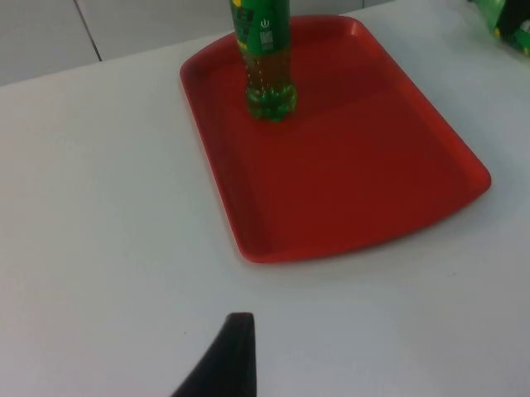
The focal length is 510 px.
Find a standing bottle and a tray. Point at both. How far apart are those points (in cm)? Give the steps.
Standing bottle: pixel (267, 58), depth ~ 52.7 cm
Tray: pixel (373, 199), depth ~ 50.8 cm
Difference across the image ~ 18.1 cm
Depth difference = 52.7 - 50.8 = 1.9 cm
Distance = sqrt(difference across the image**2 + depth difference**2) = sqrt(18.1**2 + 1.9**2) = 18.2 cm
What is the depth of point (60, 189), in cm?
56.2
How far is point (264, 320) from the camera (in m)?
0.44
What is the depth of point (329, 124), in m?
0.58
